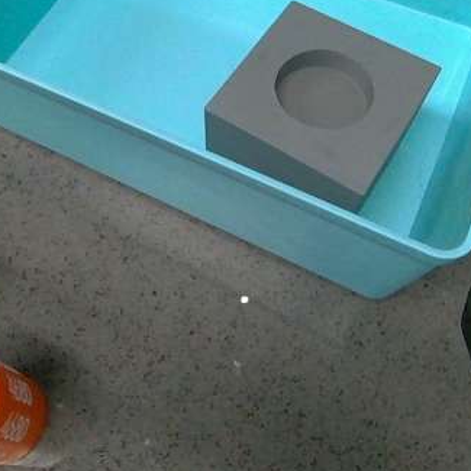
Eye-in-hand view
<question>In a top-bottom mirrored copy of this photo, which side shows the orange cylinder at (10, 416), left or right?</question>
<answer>Left</answer>
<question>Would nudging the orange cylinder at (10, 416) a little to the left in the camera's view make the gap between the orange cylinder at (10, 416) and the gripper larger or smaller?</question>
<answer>Larger</answer>
